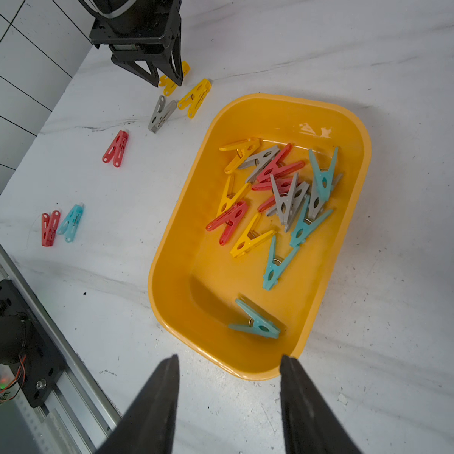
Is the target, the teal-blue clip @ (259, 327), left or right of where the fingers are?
right
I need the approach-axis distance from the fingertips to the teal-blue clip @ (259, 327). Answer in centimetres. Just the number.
13.3
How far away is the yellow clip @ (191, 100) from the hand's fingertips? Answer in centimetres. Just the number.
37.4
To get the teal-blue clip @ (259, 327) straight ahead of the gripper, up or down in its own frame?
down
